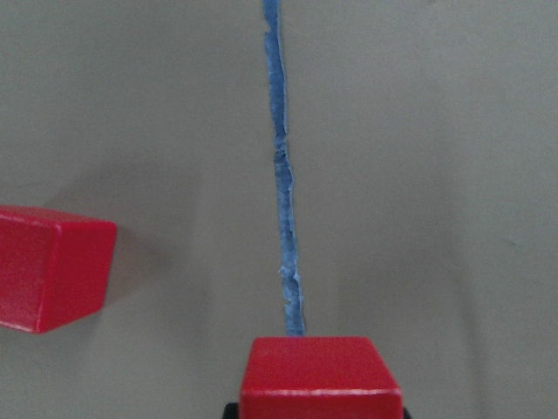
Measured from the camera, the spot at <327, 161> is 20.7 centimetres away.
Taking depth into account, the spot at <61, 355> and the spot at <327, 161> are 18.0 centimetres apart.
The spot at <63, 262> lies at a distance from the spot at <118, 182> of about 5.8 centimetres.
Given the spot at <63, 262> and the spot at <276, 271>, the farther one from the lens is the spot at <276, 271>.
